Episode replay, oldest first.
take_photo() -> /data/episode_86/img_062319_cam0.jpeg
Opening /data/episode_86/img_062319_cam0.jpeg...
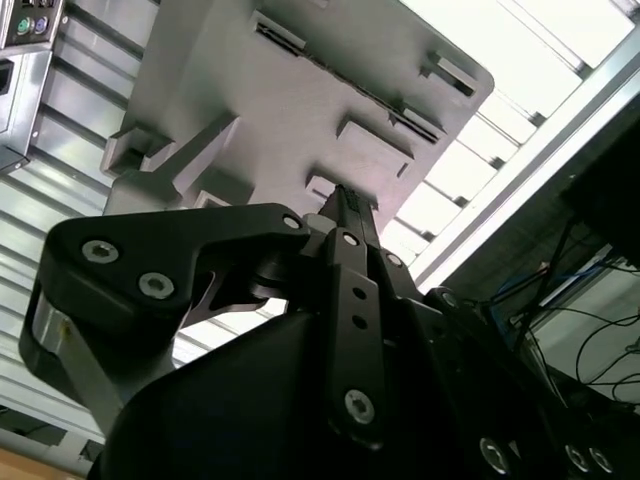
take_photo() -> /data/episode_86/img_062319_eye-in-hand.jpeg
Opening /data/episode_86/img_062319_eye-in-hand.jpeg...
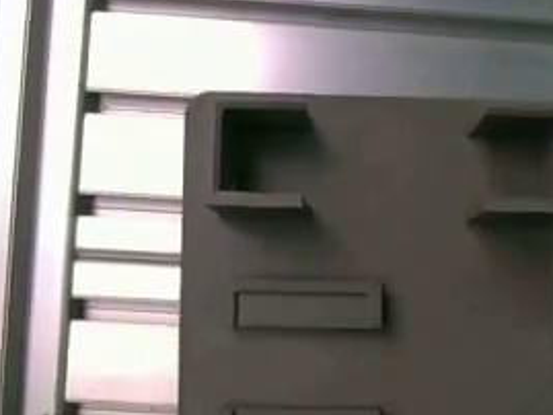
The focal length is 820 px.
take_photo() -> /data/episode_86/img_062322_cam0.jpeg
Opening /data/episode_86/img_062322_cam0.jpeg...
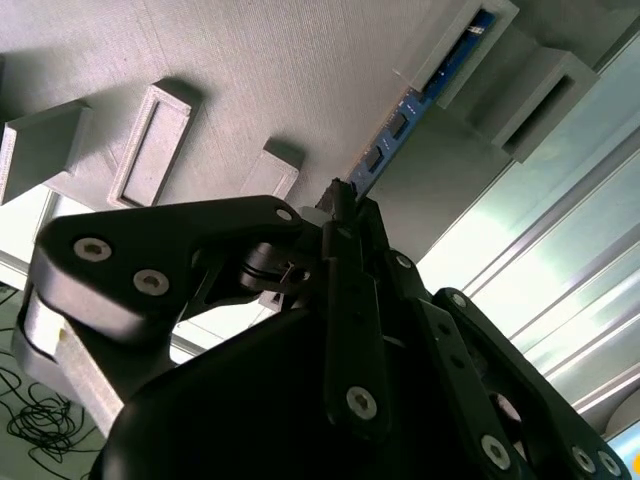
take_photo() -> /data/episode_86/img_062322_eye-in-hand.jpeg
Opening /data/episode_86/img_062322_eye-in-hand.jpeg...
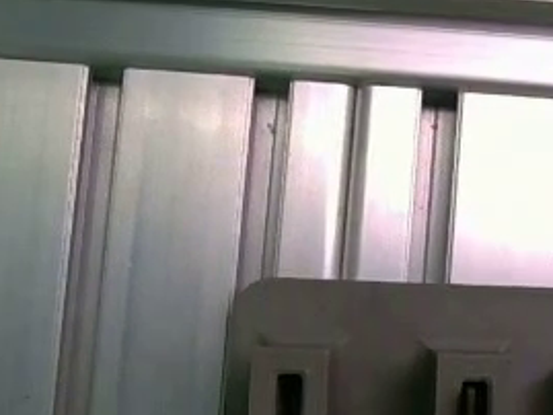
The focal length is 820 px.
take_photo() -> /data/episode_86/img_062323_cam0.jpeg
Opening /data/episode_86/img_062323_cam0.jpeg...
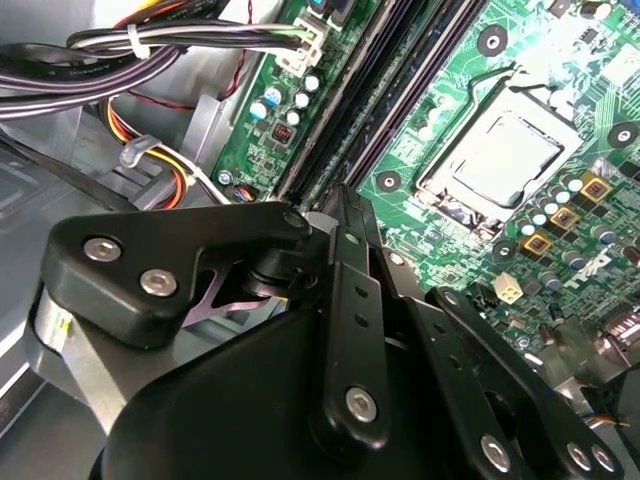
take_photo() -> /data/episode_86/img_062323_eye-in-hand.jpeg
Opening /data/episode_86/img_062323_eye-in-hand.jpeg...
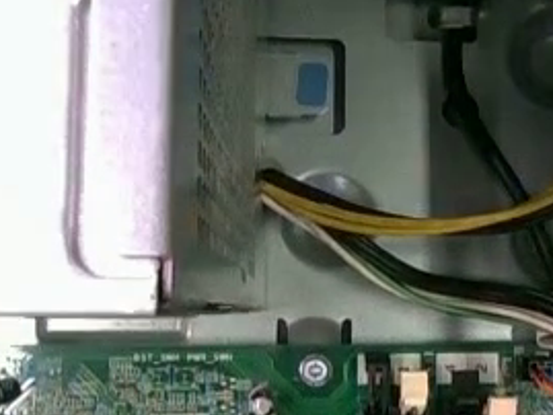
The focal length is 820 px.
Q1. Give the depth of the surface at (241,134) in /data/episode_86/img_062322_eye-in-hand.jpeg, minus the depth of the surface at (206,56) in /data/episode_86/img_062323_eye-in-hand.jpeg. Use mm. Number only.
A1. 89

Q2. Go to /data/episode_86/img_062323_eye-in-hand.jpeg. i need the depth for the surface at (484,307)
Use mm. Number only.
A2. 204

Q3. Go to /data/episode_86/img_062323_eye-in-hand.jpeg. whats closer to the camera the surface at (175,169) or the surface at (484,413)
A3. surface at (175,169)

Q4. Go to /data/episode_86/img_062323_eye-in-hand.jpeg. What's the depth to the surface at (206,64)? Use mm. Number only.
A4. 99

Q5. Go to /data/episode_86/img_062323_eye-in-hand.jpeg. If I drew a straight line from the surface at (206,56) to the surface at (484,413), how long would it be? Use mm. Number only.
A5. 130

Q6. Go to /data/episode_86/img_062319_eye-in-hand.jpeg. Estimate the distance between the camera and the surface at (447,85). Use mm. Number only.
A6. 313

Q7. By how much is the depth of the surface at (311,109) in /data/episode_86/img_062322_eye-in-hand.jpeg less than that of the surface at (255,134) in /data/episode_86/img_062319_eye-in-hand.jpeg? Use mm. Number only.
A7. 122

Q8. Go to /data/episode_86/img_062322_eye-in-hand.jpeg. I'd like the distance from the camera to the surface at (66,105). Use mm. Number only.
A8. 194

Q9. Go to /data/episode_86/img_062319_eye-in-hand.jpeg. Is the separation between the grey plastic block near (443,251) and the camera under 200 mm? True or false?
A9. false

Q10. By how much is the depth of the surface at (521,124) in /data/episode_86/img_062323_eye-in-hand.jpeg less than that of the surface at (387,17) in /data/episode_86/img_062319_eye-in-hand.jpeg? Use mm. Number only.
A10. 94

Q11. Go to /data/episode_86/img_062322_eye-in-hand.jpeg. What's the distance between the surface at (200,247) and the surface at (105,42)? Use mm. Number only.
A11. 52

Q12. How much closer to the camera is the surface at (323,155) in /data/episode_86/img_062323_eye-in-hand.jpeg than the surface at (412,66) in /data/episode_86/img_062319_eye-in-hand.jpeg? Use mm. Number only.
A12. 89

